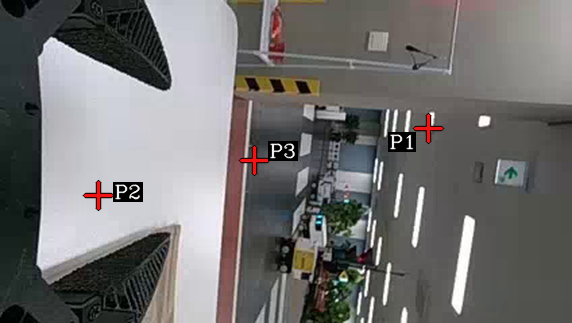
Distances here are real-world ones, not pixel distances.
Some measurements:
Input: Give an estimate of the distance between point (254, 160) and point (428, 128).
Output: 4.44 m
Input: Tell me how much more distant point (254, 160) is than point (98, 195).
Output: 3.22 m
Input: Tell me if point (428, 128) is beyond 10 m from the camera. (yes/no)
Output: No
